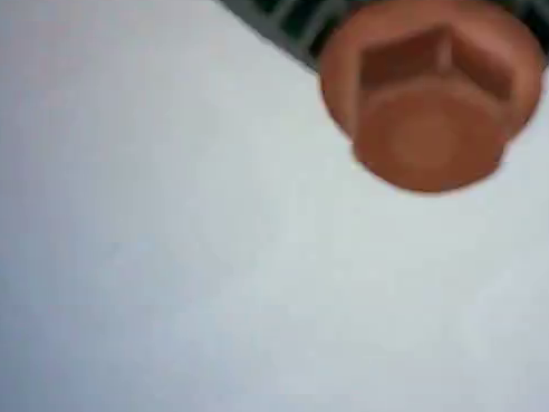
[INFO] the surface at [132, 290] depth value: 238 millimeters
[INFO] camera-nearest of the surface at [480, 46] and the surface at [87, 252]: The surface at [480, 46]
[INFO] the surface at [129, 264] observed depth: 232 millimeters
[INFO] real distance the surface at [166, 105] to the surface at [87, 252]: 79 millimeters
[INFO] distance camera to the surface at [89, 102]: 202 millimeters
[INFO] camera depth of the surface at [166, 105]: 202 millimeters
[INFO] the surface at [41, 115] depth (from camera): 205 millimeters
